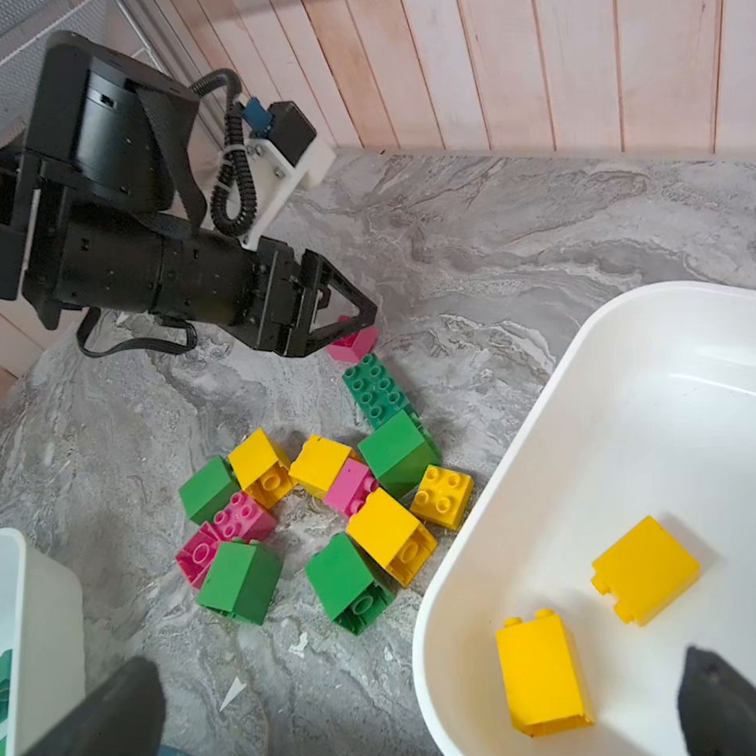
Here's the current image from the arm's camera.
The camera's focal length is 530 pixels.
The wedged pink brick near column 243, row 521 has a depth from the camera of 37.4 centimeters.
The longest visible dimension of the bright green square brick near column 353, row 587 is 5.1 centimeters.
